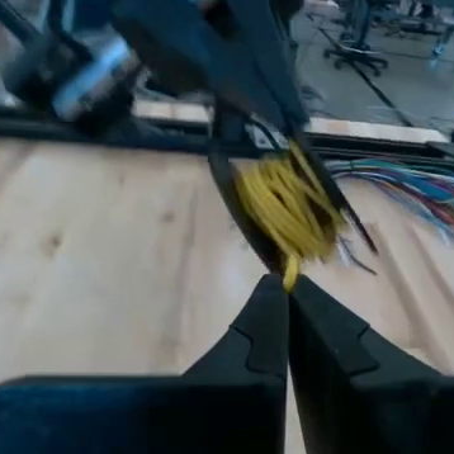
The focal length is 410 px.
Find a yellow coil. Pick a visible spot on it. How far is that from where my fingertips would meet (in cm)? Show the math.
Where the fingertips would meet: at (287, 294), depth ~ 10.9 cm
Yellow coil: at (280, 195), depth ~ 13.2 cm
Forward = object depth - fingertip depth = 13.2 - 10.9 = 2.3 cm
Right of the fingertips ~ 0.0 cm
Down from the fingertips ~ -2.8 cm
Total distance = sqrt(forward**2 + right**2 + down**2) = sqrt(2.3**2 + 0.0**2 + (-2.8)**2) = 3.6 cm
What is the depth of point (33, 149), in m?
0.523
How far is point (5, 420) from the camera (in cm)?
3.5
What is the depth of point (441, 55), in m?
4.002
